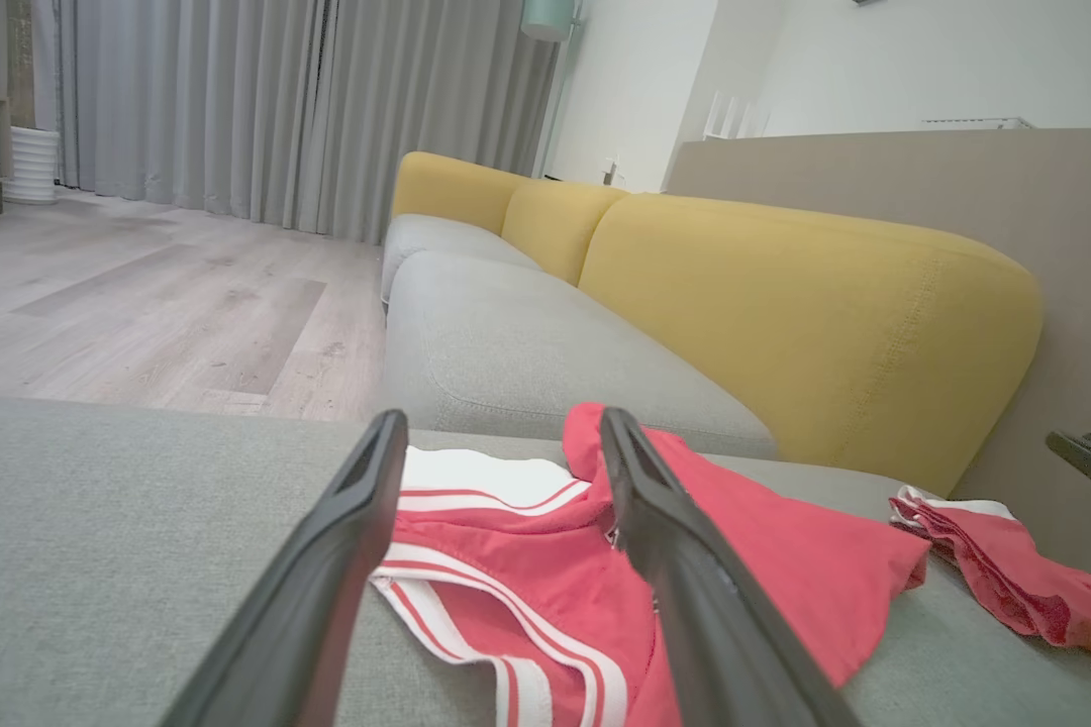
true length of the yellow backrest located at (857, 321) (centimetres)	111.1
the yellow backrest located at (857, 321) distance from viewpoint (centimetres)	70.9
